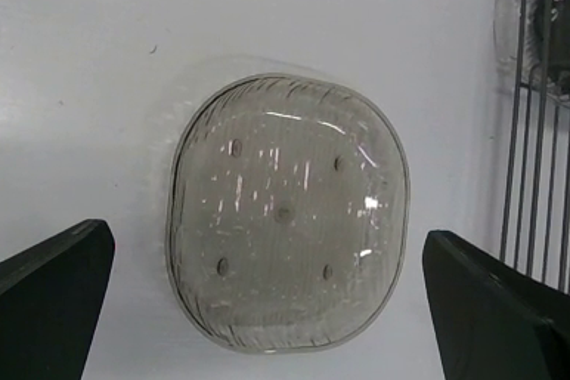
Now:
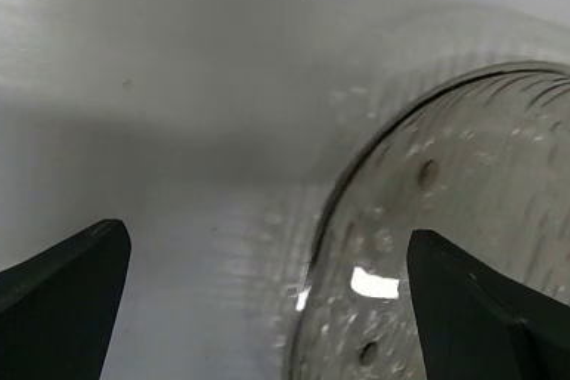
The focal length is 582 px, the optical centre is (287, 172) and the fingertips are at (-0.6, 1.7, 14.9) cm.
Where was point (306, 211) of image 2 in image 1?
[165, 172]
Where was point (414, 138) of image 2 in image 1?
[216, 120]
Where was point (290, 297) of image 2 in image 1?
[163, 228]
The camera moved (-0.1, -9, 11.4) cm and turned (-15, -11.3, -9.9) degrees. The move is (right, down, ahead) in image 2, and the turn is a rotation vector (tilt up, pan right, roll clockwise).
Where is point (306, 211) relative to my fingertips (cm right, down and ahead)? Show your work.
In image 1: (165, 172)
Lens distortion: small
Without the rotation = (165, 172) rotated by (15, 11.3, 9.9) degrees = (294, 6)
Shift in y = 6 - 211 = -205 px
Pixels from centre = 6 - 172 = -166 px
Depth = (focal length × move down - pixels from centre × move ahead) / shift = (582 × (-9) - (-166) × 11.4) / (-205) = (-5238 - (-1892.4)) / (-205) = -3345.6 / (-205) = 16.3 cm
Right of the camera = (x - centre x) × depth / focal length = (306 - 287) × 16.3 / 582 = 0.5 cm
Down from the camera = (y - centre y) × depth / focal length = (211 - 172) × 16.3 / 582 = 1.1 cm
From the fingertips = (right, down, depth) - fingertips = (0.5, 1.1, 16.3) - (-0.6, 1.7, 14.9) = (1.1, -0.6, 1.4) cm
Between the fingers? maybe
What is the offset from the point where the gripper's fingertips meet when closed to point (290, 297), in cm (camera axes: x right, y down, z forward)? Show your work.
In image 1: (163, 228)
Lens distortion: small
Without the rotation = (163, 228) rotated by (15, 11.3, 9.9) degrees = (284, 63)
Shift in y = 63 - 297 = -234 px
Pixels from centre = 63 - 172 = -109 px
Depth = (focal length × move down - pixels from centre × move ahead) / shift = (582 × (-9) - (-109) × 11.4) / (-234) = (-5238 - (-1242.6)) / (-234) = -3995.4 / (-234) = 17.1 cm
Right of the camera = (x - centre x) × depth / focal length = (290 - 287) × 17.1 / 582 = 0.1 cm
Down from the camera = (y - centre y) × depth / focal length = (297 - 172) × 17.1 / 582 = 3.7 cm
From the fingertips = (right, down, depth) - fingertips = (0.1, 3.7, 17.1) - (-0.6, 1.7, 14.9) = (0.7, 2.0, 2.2) cm
Between the fingers? no
